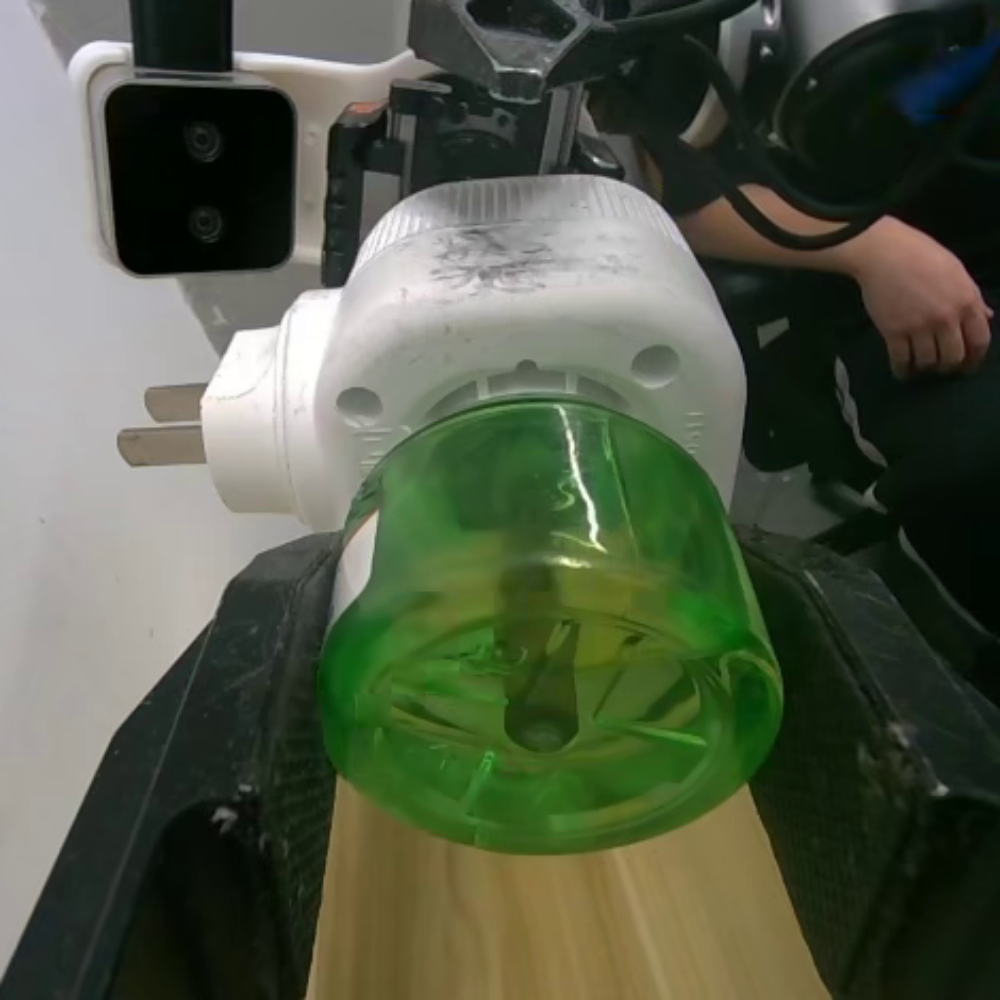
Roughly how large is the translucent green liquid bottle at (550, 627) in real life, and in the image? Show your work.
Physical size ≈ 4.5 cm
Edge pixels: (550, 401), (550, 852)
Size in pixels = 852 - 401 = 451 px
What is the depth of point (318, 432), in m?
0.108
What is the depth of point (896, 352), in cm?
82.5
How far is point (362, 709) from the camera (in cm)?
7.3
